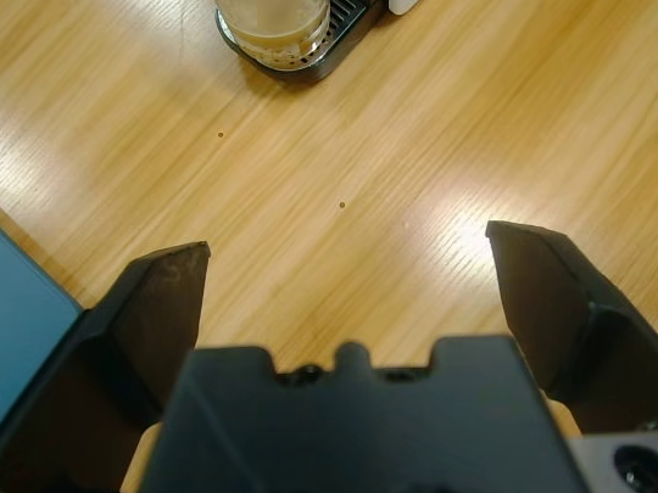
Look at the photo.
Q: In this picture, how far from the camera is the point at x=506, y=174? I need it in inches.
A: about 9.7 in
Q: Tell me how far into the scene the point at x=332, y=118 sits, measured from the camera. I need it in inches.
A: about 10.2 in
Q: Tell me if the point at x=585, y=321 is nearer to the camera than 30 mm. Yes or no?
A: no
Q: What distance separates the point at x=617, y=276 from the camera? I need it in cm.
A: about 22.8 cm
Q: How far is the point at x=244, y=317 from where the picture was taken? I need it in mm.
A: about 237 mm
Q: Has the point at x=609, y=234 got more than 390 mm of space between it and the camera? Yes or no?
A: no
